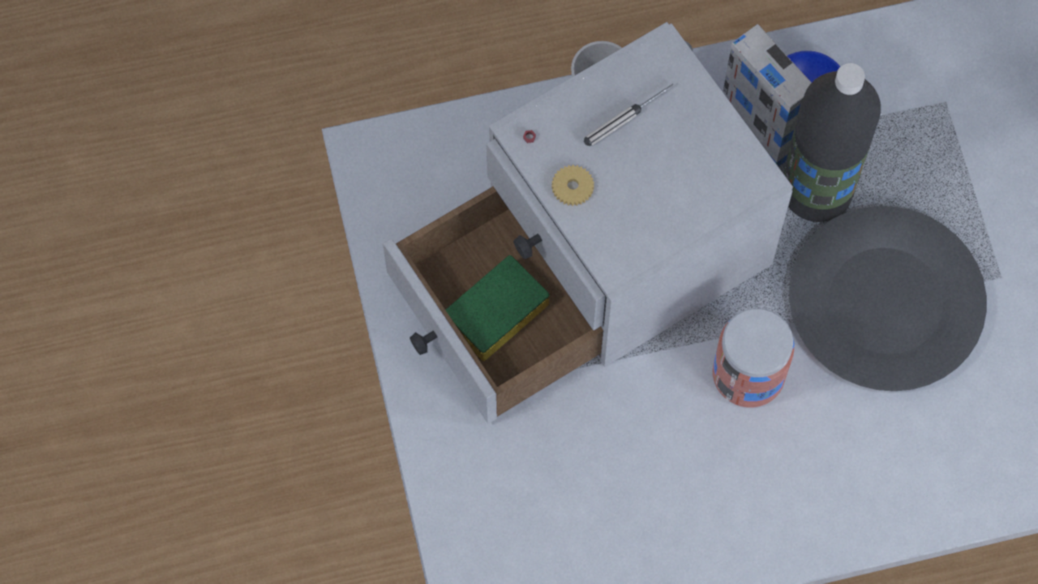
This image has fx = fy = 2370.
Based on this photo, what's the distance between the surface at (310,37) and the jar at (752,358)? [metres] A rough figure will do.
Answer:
1.4m
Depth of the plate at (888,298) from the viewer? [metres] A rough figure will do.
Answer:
2.8m
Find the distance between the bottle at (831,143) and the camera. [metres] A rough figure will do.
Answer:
2.6m
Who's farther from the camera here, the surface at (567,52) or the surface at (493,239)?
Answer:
The surface at (567,52)
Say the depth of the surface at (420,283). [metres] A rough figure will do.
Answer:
2.7m
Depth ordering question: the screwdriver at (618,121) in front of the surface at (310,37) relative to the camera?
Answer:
Yep
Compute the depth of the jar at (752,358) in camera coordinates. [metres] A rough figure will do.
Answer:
2.7m
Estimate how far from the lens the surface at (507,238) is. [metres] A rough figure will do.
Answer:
2.8m
